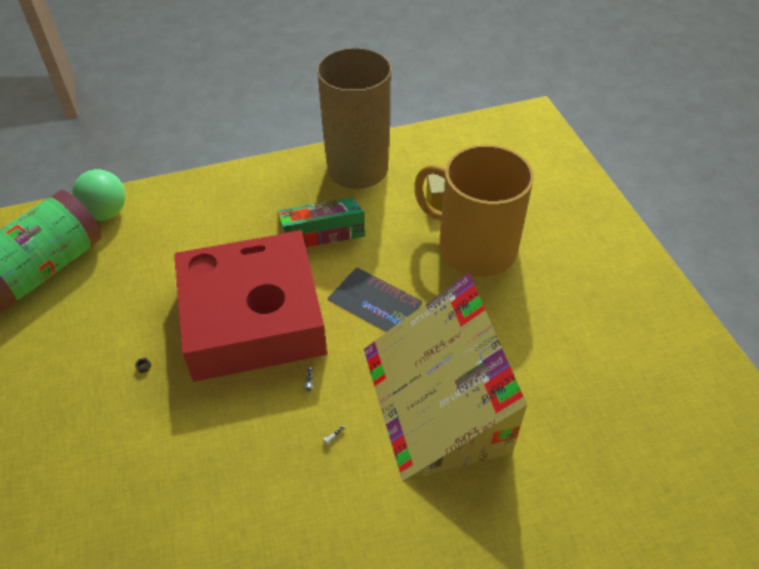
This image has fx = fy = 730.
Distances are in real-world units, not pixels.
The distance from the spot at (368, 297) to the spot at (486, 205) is 16cm.
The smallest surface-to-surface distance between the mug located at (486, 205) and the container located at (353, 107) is 7cm.
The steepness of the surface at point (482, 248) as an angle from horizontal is 90°.
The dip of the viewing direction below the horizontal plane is 50°.
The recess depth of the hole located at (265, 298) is 4cm.
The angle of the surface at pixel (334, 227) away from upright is 0°.
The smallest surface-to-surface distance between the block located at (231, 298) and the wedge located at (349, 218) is 2cm.
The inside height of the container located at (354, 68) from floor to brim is 13cm.
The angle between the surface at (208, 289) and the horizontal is 0°.
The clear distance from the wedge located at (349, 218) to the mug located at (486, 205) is 6cm.
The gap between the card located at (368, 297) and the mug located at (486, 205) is 6cm.
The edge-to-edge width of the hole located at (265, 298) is 4cm.
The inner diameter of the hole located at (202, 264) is 3cm.
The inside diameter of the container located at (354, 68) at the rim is 8cm.
